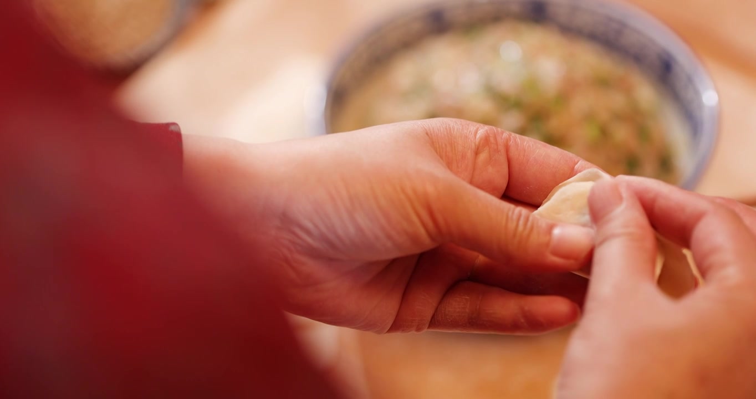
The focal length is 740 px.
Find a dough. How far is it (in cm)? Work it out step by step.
Pixel: (579, 214)
Edge pixels: (553, 189), (695, 286)
Apparent span = √((695 − 553)² + (286 − 189)²) = 172 px
Real span ≈ 6.8 cm
Distance = focal length × real span ÷ apparent span = 740 × 6.8 ÷ 172 = 29.3 cm
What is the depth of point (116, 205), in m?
0.167
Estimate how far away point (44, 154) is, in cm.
16.3
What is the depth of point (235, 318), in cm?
17.8
